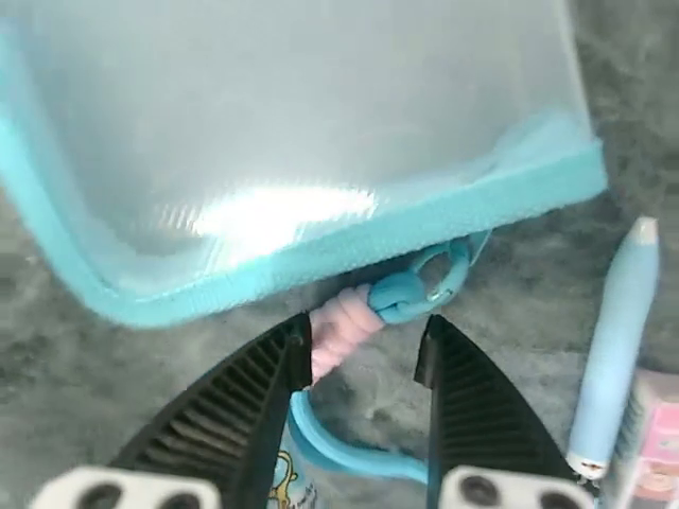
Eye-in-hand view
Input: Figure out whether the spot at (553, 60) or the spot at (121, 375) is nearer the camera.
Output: The spot at (553, 60) sits closer.
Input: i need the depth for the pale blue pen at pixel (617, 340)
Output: Its depth is about 12.4 centimetres.
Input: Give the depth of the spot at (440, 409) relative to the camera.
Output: 9.4 centimetres from the camera.
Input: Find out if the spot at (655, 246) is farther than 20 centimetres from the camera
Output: No
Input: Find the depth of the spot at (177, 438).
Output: The camera is 8.6 centimetres from the spot at (177, 438).
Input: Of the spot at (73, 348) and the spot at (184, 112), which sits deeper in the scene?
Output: The spot at (73, 348) lies farther out.
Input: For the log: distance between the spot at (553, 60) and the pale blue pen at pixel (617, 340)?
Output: Straight line: 7.2 centimetres.
